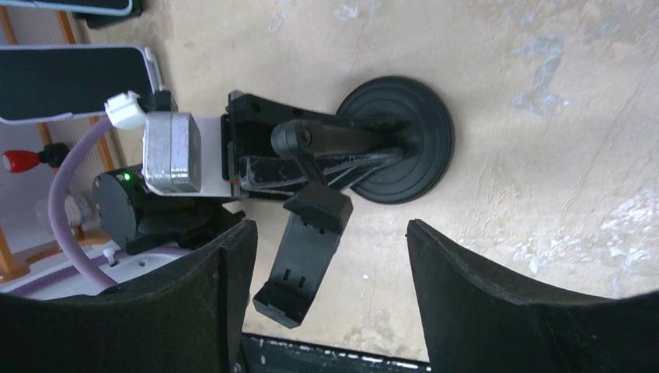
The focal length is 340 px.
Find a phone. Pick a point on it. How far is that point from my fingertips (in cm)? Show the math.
Where the fingertips would meet: at (332, 226), depth ≈ 15.0 cm
Phone: at (61, 79), depth ≈ 35.8 cm
Forward = object depth - fingertip depth = 35.8 - 15.0 = 20.8 cm
Right of the fingertips ≈ -29.3 cm
Down from the fingertips ≈ -13.6 cm
Distance = sqrt(forward^2 + right^2 + down^2) = sqrt(20.8^2 + (-29.3)^2 + (-13.6)^2) = 38.4 cm
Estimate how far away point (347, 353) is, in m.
0.404
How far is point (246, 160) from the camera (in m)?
0.224
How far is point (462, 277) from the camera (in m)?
0.086
